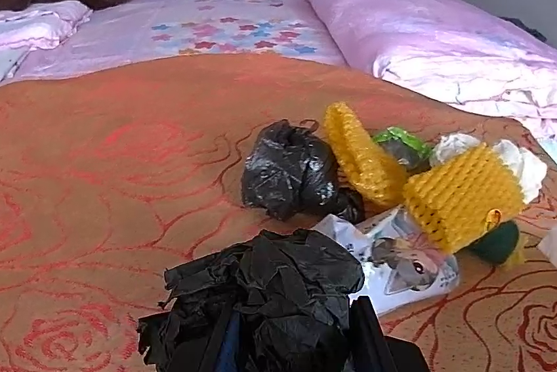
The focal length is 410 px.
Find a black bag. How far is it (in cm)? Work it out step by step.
Position in the image: (288, 169)
Endpoints: (302, 212), (305, 127)
Size in pixels = sqrt((305 - 302)^2 + (212 - 127)^2) = 85 px
Actual size ≈ 4.7 cm
Depth = focal length * actual size / size in pixels = 410 * 4.7 / 85 = 22.7 cm
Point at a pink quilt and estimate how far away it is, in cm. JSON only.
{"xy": [398, 30], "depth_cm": 72.9}
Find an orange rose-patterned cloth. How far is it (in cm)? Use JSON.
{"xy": [0, 285], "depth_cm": 17.0}
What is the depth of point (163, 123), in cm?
30.7
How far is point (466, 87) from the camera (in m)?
0.70
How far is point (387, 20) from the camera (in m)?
0.77
